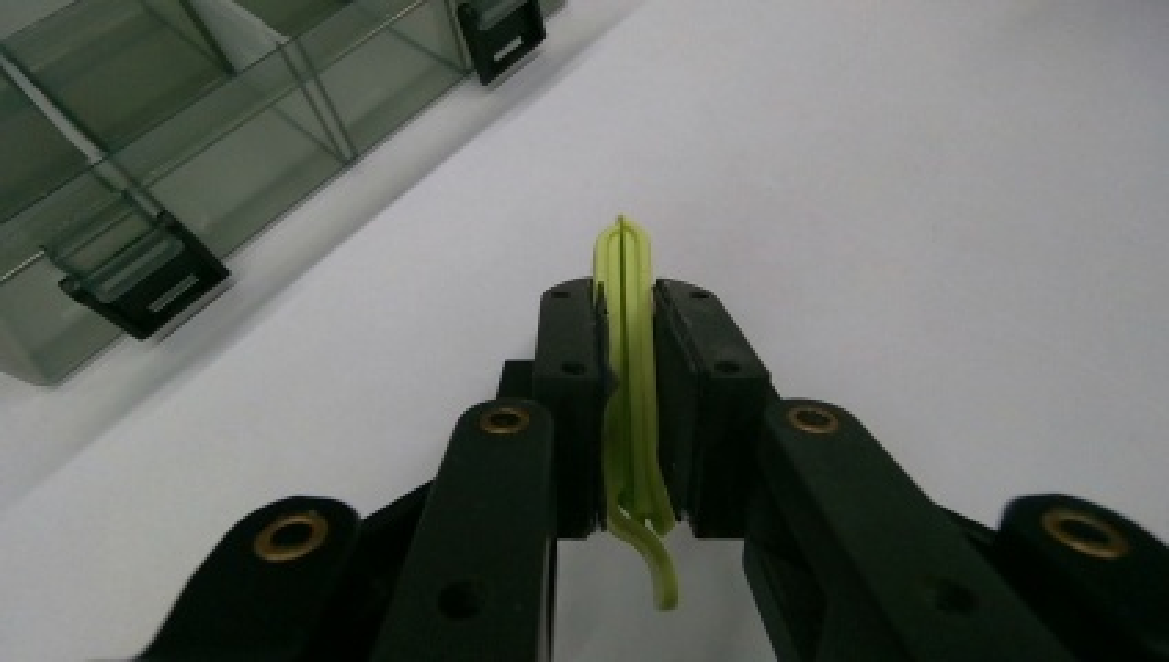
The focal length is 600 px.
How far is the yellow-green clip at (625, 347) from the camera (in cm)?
9.4
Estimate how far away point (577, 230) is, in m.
0.159
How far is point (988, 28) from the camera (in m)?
0.186
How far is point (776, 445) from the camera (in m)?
0.071
